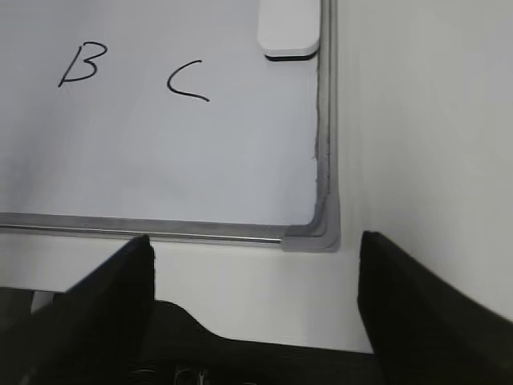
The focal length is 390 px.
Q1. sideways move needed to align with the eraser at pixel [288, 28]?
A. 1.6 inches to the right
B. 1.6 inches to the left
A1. A

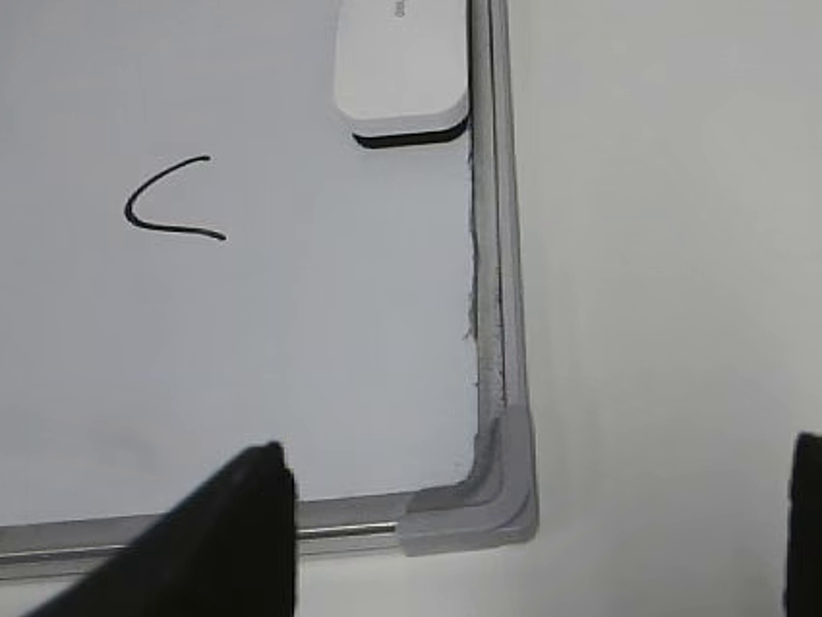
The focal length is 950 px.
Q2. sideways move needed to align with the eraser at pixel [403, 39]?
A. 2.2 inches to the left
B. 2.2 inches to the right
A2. A

